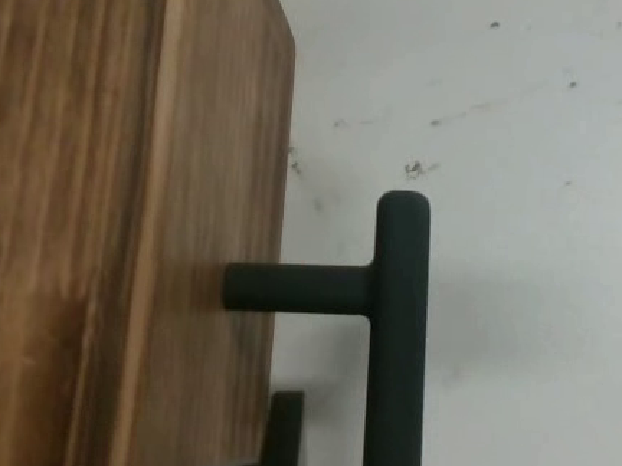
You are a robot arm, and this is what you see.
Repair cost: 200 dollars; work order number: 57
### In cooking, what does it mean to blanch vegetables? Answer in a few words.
Boil briefly, then cool quickly

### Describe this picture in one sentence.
A close-up of a piece of wooden furniture with a black bar handle sticking out from it, above a pale surface with a few dark specks.

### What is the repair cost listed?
The repair cost is 200 dollars.

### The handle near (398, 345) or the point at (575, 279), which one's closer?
The handle near (398, 345)

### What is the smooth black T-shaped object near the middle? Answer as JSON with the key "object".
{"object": "handle"}

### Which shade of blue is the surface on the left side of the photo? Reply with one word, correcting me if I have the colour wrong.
Brown

